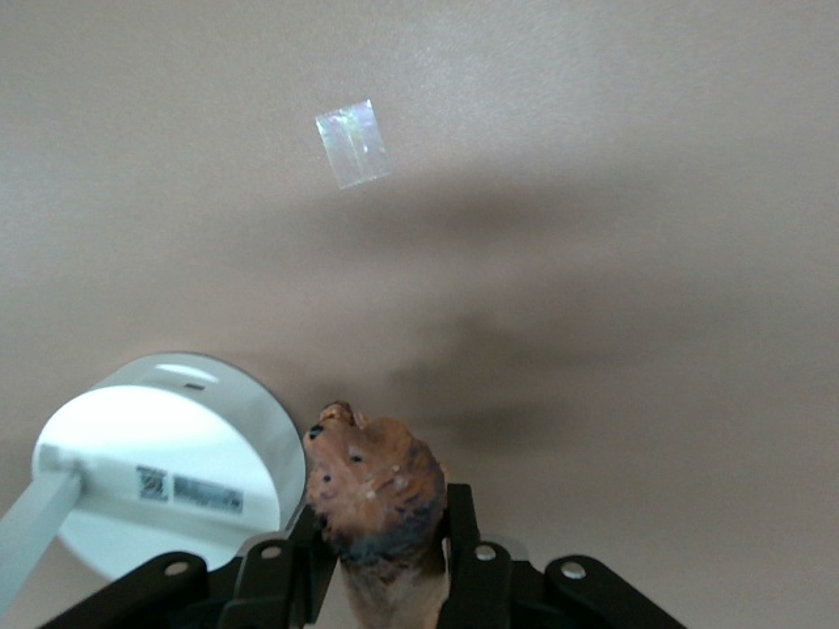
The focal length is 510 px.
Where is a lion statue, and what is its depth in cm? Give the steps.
Location: (374, 492)
Edge pixels: (317, 518), (444, 512)
Size in pixels = sqrt((444 - 317)^2 + (518 - 512)^2) = 127 px
Actual size ≈ 3.3 cm
Depth = focal length * actual size / size in pixels = 510 * 3.3 / 127 = 13.3 cm
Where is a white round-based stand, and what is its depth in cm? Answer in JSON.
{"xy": [159, 459], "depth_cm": 22.6}
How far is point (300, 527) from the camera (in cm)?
13.1
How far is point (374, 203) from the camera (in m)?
0.212
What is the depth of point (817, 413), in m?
0.226
